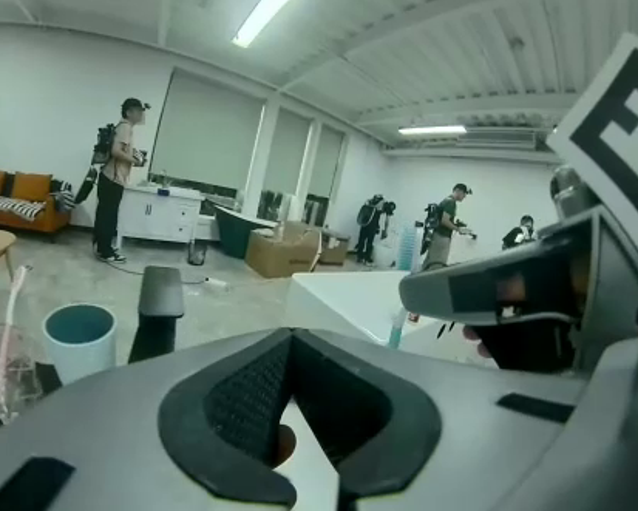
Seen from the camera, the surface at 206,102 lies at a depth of 2.69 m.
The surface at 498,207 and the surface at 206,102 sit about 4.99 m from each other.
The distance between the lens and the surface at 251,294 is 2.24 m.
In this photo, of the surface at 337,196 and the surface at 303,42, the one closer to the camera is the surface at 303,42.
